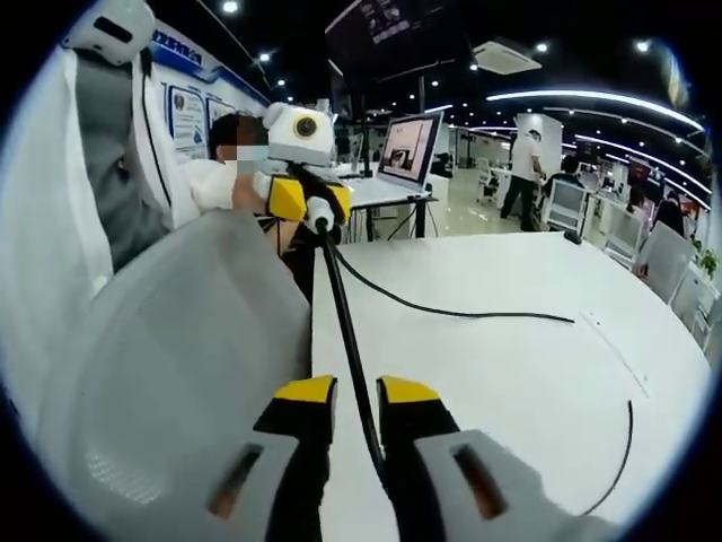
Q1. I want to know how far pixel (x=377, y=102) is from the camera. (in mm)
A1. Close to 4173 millimeters.

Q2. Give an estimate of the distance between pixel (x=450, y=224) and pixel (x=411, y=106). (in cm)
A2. approx 307.7 centimeters

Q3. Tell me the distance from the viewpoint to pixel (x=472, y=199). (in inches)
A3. It's roughly 168.4 inches from the lens.

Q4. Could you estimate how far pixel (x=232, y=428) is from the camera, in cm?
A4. Maybe 18.3 centimeters.

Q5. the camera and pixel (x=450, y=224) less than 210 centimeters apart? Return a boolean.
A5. False

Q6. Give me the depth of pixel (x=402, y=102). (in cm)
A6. It's roughly 409.6 centimeters from the lens.

